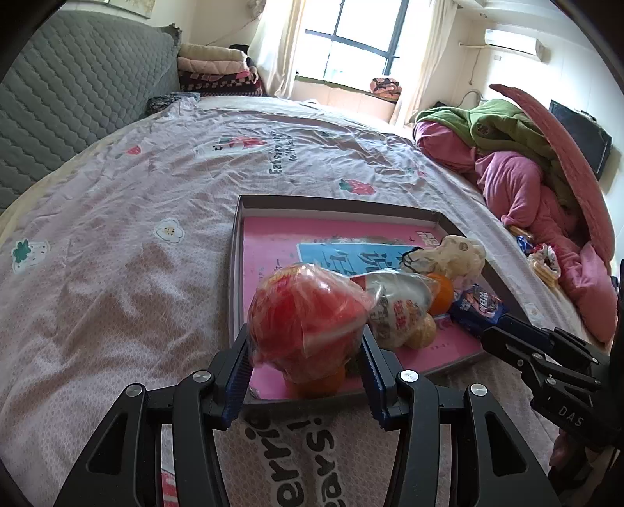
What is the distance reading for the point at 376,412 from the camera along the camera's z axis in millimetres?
69

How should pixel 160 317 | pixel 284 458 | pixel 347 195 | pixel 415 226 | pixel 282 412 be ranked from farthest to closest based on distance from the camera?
pixel 347 195
pixel 415 226
pixel 160 317
pixel 282 412
pixel 284 458

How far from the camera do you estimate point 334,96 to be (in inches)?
88.12

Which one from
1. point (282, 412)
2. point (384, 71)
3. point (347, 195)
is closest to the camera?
point (282, 412)

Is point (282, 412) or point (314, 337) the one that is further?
point (282, 412)

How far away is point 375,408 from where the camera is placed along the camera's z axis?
71mm

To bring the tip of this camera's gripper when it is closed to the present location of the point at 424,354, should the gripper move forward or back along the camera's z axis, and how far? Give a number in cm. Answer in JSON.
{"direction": "forward", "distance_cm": 4.7}

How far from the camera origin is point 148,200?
0.250 metres

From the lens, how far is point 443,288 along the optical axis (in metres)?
0.194

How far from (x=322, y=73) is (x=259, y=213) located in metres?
3.355

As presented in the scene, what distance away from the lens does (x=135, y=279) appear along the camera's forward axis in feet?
0.564

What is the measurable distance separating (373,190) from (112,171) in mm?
484

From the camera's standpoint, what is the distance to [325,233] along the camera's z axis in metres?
0.282

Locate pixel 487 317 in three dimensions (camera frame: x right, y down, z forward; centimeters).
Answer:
(17.3, 4.8, 18.2)

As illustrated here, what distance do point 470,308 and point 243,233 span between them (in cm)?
24.6

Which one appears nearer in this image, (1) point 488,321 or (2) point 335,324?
(2) point 335,324

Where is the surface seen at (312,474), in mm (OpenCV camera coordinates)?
(3, 118, 100)

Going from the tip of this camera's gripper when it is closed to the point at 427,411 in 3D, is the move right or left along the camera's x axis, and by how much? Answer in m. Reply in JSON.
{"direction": "right", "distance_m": 0.035}

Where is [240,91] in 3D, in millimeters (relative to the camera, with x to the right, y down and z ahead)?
(-489, -1269, 1347)

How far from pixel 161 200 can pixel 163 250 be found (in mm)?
101

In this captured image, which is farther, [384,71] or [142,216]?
[384,71]

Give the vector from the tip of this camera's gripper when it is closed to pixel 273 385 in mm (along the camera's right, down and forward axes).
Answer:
(-22, 41, 10)

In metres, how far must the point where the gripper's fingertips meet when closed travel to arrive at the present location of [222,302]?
0.089

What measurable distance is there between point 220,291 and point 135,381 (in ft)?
0.342

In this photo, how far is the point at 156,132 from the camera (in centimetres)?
44.4

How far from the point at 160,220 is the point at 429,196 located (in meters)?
0.497

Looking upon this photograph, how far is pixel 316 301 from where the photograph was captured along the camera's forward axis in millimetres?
83
